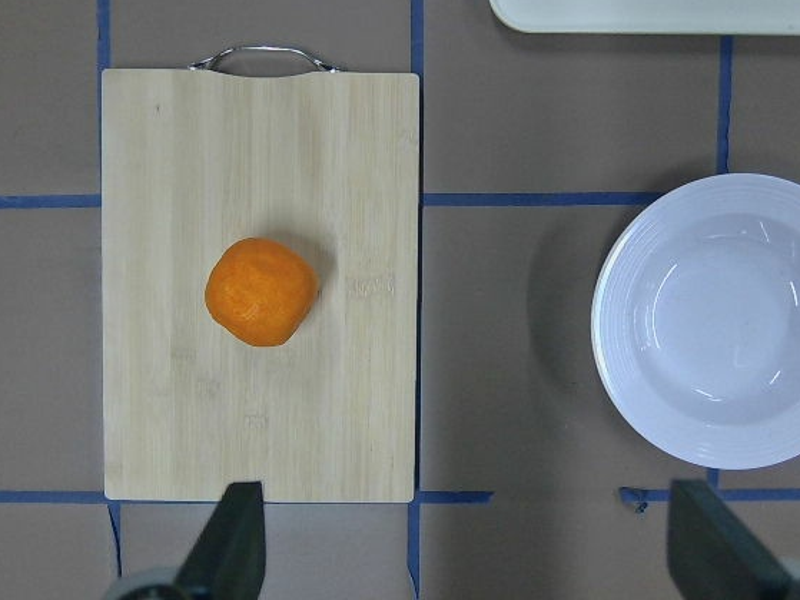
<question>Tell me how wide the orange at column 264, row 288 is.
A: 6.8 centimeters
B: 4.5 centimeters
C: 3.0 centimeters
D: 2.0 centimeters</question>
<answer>A</answer>
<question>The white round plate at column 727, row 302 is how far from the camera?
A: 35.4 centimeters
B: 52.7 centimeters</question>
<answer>B</answer>
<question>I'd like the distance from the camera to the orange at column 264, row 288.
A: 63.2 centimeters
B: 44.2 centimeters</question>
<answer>B</answer>
